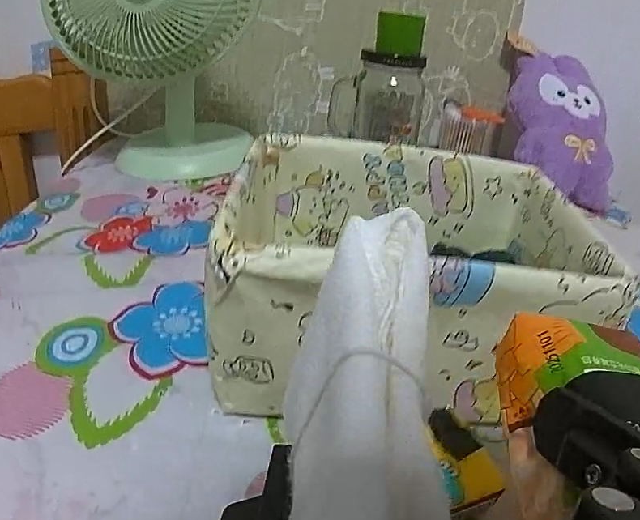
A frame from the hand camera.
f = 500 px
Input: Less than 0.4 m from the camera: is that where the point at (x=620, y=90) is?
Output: No.
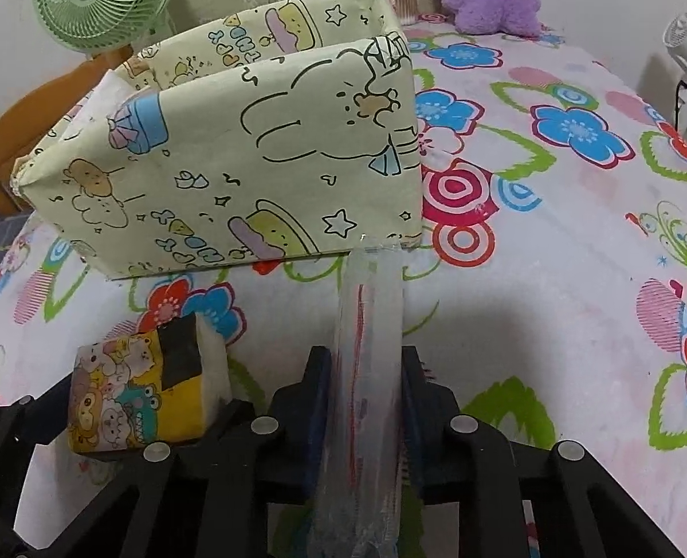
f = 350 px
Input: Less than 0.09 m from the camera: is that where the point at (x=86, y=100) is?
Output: No.
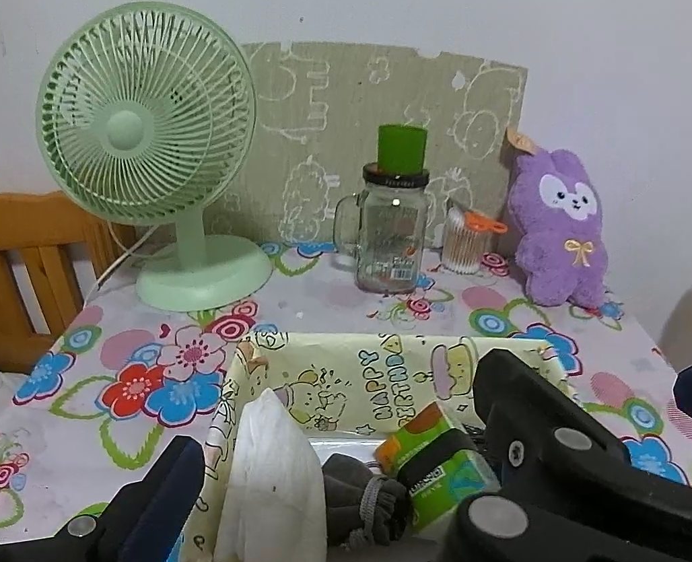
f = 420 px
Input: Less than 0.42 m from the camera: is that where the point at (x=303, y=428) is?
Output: Yes.
